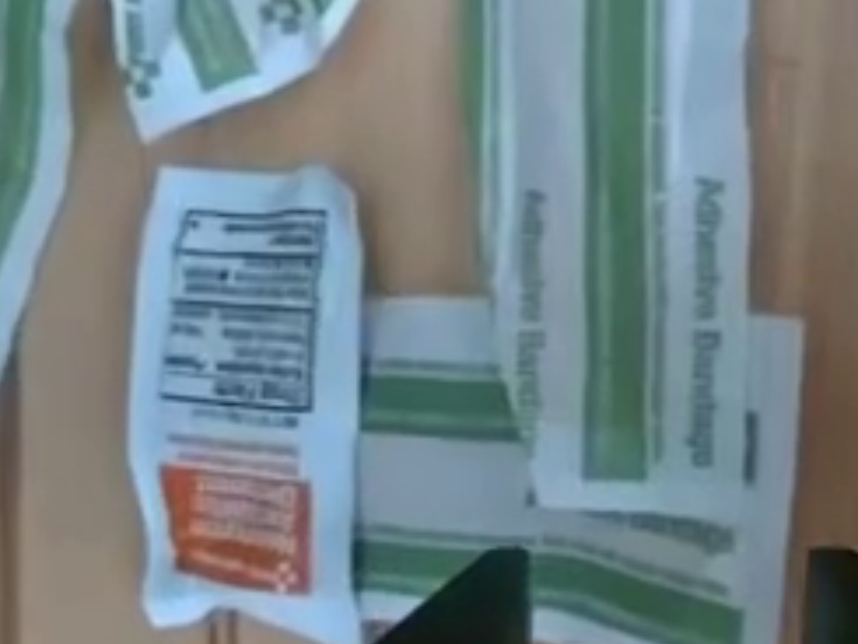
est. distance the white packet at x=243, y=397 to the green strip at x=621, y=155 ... 56 mm
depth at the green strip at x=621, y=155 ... 124 mm
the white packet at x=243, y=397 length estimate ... 56 mm
